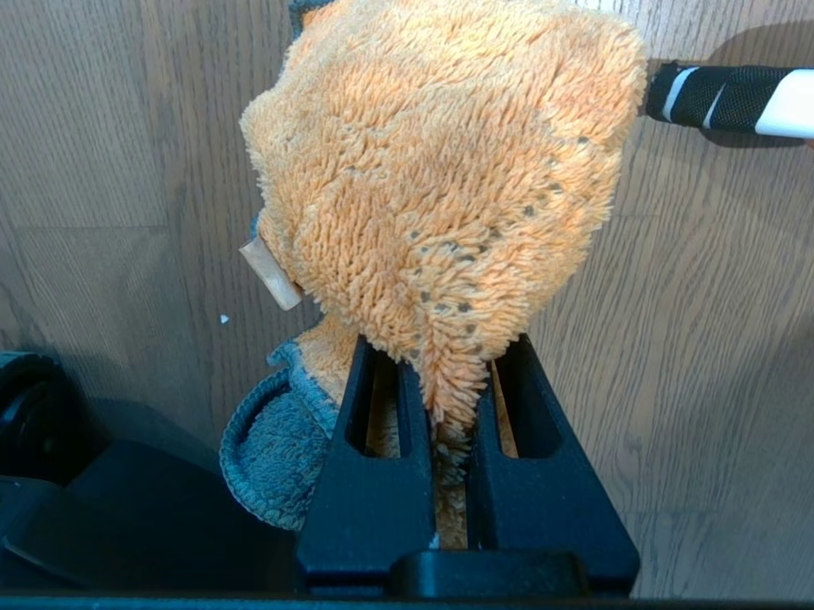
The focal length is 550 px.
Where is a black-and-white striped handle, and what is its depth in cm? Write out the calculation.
Position in the image: (704, 96)
Opposite edges: (716, 129), (721, 67)
Apparent size = √((721 - 716)² + (129 - 67)²) = 62 px
Actual size ≈ 3.3 cm
Distance = focal length · actual size / apparent size = 550 · 3.3 / 62 = 29.3 cm
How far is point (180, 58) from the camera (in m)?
0.371
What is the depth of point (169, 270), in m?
0.440
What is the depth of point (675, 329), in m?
0.450
